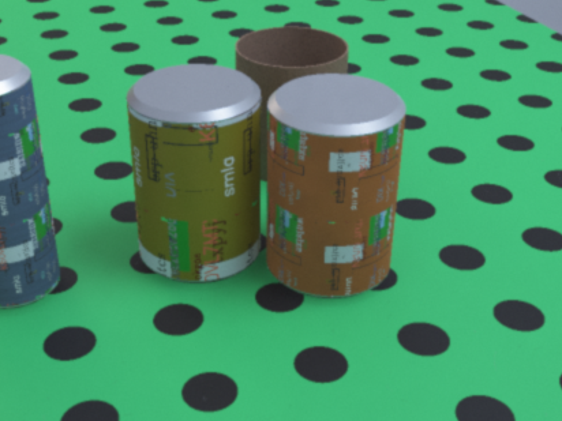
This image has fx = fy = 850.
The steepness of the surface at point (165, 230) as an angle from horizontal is 90 deg.
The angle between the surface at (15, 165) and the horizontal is 90 deg.
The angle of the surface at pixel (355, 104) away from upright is 90 deg.
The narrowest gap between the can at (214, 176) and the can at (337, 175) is 0.5 cm.
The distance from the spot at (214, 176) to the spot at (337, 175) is 6.7 cm.
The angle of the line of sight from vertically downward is 58 deg.
